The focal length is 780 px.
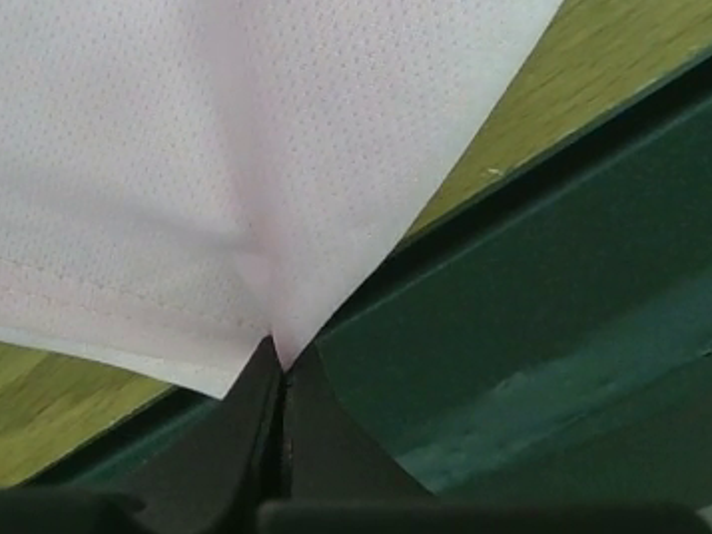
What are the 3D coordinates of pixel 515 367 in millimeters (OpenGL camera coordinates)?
(36, -23, -178)

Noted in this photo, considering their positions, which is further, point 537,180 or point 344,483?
point 537,180

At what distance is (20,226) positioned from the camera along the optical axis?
14.2cm

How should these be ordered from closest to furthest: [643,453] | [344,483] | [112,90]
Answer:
[344,483]
[112,90]
[643,453]

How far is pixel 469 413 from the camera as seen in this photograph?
0.18m

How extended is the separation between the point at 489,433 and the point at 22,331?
10.9 centimetres

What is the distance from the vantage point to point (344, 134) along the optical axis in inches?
5.48

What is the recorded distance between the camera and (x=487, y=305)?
6.50 inches

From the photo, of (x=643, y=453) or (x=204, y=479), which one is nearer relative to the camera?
(x=204, y=479)

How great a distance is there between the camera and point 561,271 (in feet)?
0.53

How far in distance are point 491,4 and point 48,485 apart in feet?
0.48

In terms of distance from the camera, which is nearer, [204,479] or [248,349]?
[204,479]

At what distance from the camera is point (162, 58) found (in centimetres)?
12.9

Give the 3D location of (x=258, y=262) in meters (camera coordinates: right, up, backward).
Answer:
(-0.019, 0.001, -0.153)

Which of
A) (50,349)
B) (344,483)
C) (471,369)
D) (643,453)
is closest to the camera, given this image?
(344,483)

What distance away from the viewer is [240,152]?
14.0 centimetres

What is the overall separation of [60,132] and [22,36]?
1.7 cm

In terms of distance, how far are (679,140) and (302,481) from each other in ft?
0.34

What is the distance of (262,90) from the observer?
0.13m

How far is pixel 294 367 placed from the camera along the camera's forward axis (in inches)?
4.95

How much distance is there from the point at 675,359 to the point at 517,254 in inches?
2.14

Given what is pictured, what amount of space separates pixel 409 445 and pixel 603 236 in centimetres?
6.9

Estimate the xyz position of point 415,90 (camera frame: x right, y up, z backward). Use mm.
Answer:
(10, 30, -135)
